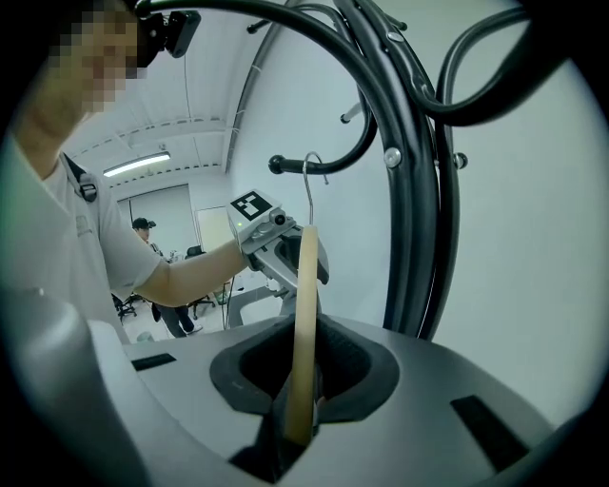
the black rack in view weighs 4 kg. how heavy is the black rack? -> the black rack weighs 4 kg.
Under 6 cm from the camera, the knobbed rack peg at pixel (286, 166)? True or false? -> False
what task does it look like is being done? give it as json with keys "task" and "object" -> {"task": "handling a hanger next to a coat rack, probably to hang it up or take it off", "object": "hanger"}
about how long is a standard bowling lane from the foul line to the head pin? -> it's 60 feet, or about 18.3 metres.
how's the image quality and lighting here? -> it's fairly bright and mostly clear, with strong fisheye distortion, dark corners and a pixelated face.
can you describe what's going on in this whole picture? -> a person in a white t-shirt reaches out with a grey handheld gripper device on their hand, next to a tall black rack with curved arms. a hanger with a metal hook stands upright in the middle of the view, above the grey body of the gripper the camera is on. behind them is a bright white room with another person in a dark cap.
